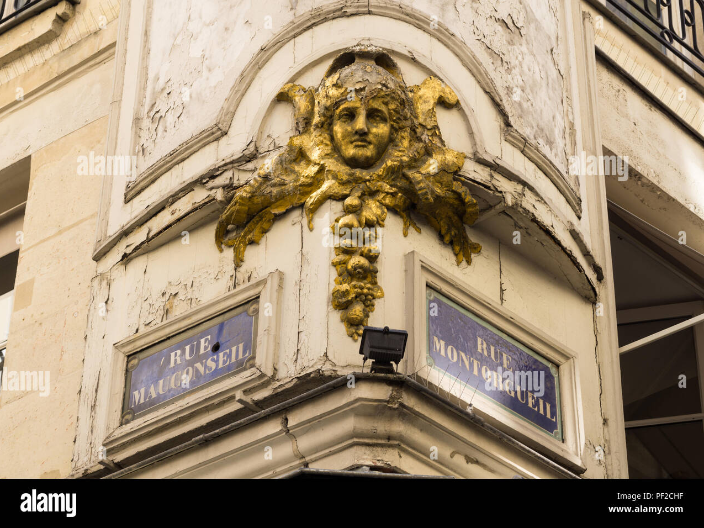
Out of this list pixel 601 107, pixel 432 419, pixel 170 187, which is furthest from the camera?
pixel 601 107

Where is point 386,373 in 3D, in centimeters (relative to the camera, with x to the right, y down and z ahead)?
(17, 52, 697)

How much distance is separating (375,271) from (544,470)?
137 centimetres

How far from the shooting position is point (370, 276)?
7.41 metres

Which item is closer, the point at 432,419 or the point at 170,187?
the point at 432,419

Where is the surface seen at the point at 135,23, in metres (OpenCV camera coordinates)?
(-1.43, -1.59, 9.70)

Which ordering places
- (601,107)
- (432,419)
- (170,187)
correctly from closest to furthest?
(432,419) < (170,187) < (601,107)

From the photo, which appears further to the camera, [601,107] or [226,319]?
[601,107]

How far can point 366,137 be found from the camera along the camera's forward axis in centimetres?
777

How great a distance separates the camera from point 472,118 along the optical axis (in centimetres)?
827

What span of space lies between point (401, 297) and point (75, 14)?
4.47 metres

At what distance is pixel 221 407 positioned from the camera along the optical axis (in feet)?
24.5

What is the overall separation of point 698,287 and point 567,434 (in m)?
3.66

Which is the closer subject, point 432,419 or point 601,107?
point 432,419

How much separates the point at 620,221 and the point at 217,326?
4133 mm

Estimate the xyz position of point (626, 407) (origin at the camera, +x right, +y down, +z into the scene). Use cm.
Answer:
(216, 113, 1159)

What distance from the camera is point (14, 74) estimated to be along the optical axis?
1094 centimetres

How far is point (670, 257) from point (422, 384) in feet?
14.6

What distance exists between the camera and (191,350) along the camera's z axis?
781 cm

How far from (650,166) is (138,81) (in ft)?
12.2

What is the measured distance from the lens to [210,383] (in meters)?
7.57

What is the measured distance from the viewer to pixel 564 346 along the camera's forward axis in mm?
8297

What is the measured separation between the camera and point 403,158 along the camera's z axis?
779 centimetres
